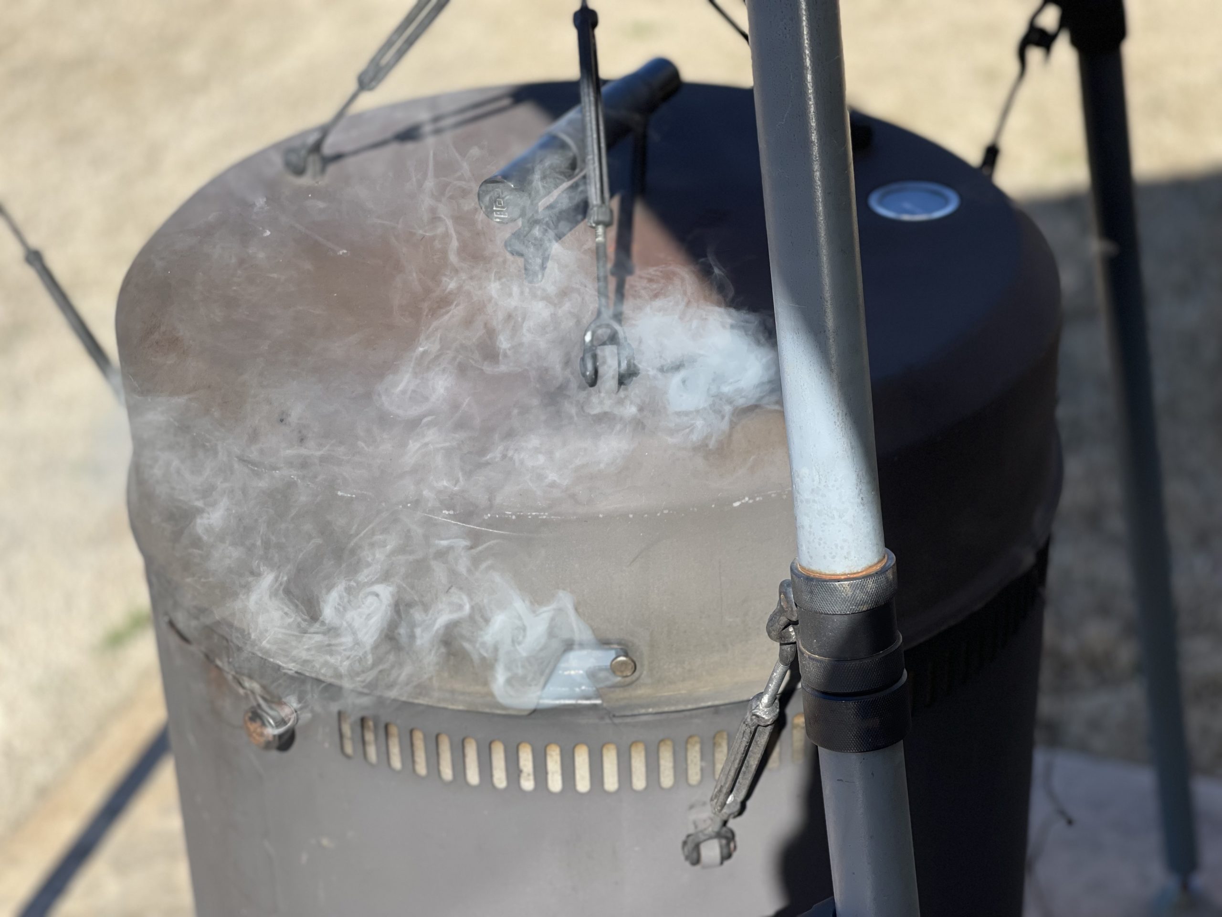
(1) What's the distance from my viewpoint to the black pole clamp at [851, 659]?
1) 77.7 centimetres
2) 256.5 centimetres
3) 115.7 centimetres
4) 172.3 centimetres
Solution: 3
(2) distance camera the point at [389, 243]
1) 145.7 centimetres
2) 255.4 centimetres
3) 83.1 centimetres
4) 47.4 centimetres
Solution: 1
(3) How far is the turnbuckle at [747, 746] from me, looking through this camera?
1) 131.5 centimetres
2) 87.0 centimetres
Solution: 1
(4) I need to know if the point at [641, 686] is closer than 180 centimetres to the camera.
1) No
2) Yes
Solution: 2
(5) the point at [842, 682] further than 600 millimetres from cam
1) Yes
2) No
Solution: 1
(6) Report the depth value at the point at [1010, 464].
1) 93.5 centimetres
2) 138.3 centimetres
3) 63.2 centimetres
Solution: 2
